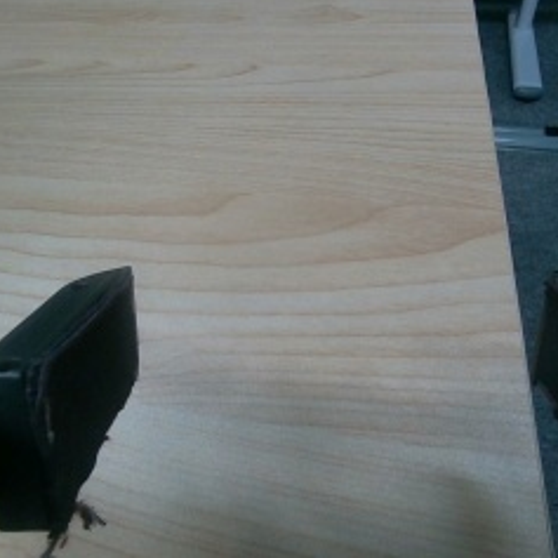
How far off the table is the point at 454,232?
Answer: It's 0.0 inches up.
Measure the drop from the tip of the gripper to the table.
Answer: The drop is 1.2 inches.
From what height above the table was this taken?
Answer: It's 4.7 inches up.
